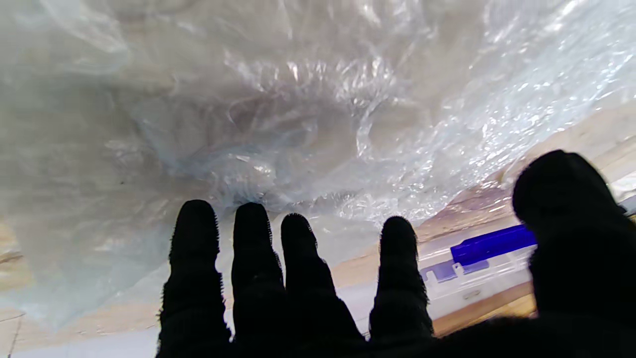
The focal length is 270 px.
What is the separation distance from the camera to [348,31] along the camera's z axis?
0.092 metres

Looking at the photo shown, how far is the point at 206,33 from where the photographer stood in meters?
0.082

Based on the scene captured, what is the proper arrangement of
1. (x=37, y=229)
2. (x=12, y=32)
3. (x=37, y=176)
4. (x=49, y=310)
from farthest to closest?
(x=49, y=310)
(x=37, y=229)
(x=37, y=176)
(x=12, y=32)

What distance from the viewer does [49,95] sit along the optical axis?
82 mm

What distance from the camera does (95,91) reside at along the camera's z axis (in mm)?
84

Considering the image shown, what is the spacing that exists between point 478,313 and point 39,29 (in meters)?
0.943

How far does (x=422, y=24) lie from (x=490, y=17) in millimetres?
29

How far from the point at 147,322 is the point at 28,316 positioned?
0.357 ft

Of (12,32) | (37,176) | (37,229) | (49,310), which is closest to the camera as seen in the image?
(12,32)

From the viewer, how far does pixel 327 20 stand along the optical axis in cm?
9.0

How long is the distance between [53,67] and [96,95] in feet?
0.039

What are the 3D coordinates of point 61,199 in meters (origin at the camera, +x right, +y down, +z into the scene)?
(-0.112, 0.009, 0.118)

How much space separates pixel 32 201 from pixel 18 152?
0.033m

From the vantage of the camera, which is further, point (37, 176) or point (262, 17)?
point (37, 176)

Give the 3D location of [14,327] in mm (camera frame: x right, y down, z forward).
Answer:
(-260, 127, 225)

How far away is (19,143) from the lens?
0.301ft

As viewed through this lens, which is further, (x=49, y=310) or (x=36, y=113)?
(x=49, y=310)

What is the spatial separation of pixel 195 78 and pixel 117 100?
2.6 cm

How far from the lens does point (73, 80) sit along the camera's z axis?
0.262 feet

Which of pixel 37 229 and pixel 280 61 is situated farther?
pixel 37 229

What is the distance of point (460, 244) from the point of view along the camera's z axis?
396 millimetres

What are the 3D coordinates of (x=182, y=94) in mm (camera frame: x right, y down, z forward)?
(-47, -29, 93)

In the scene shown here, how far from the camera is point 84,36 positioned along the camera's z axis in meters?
0.072
